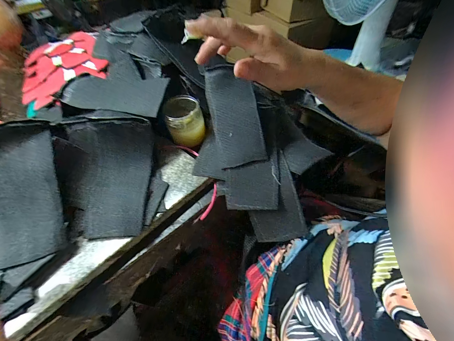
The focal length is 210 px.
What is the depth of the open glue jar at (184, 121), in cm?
42.8
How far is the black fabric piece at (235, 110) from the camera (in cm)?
39.4
